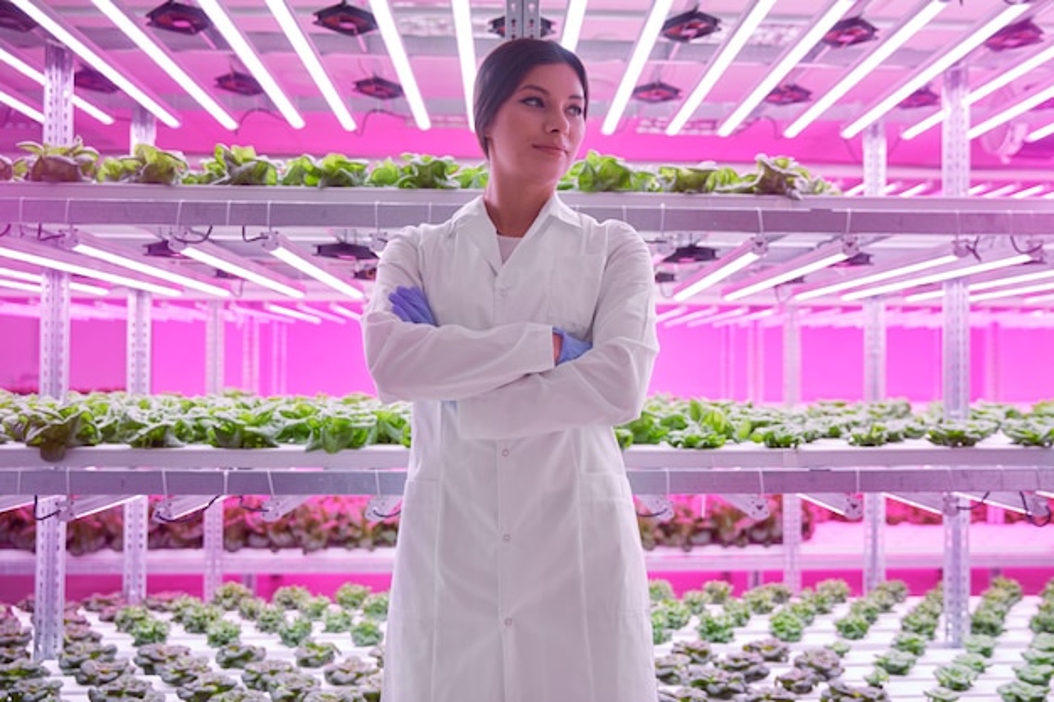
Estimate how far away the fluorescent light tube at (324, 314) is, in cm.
603.1
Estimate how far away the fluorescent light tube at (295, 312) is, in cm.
562.5
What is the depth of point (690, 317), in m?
6.035
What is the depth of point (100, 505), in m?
3.044
